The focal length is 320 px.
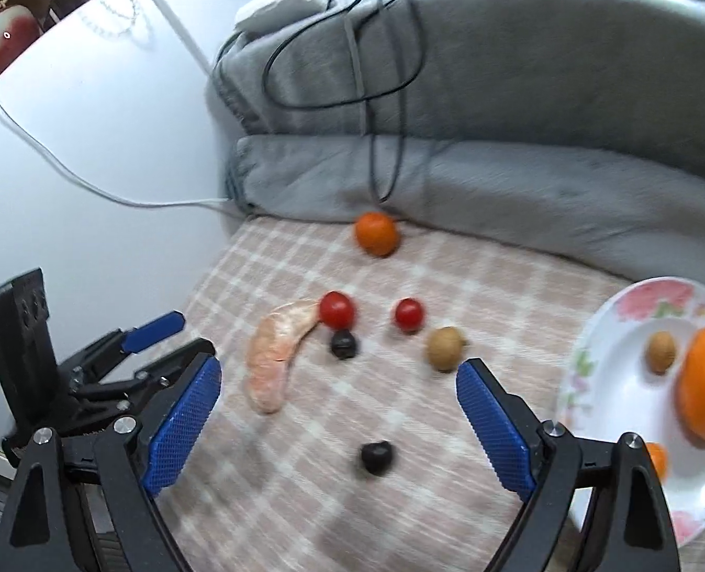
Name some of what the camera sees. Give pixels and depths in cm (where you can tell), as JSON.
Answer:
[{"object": "small mandarin", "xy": [656, 460]}, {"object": "brown fruit", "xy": [661, 352]}, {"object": "white wall", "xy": [70, 150], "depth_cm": 23.1}, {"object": "floral plate", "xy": [589, 361], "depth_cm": 15.1}]

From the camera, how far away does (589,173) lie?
0.571ft

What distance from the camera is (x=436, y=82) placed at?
8.42 inches

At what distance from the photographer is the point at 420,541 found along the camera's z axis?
6.05 inches

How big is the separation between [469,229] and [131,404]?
0.274 meters

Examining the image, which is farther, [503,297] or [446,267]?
[446,267]

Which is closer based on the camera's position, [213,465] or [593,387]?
[593,387]

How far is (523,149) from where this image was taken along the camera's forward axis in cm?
20.4

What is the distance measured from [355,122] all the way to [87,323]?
39.5 centimetres

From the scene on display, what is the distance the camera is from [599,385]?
5.80 inches

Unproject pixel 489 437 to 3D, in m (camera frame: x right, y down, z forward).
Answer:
(0.042, 0.047, 0.085)

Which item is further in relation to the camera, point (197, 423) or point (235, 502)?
point (235, 502)

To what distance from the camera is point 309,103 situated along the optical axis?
30.6 cm

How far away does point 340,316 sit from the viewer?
0.257m

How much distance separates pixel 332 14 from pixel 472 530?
39.3 centimetres

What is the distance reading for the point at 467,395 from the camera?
4.15 inches

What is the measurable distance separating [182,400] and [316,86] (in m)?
0.309

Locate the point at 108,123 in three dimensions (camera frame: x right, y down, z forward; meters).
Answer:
(-0.281, -0.187, 0.257)
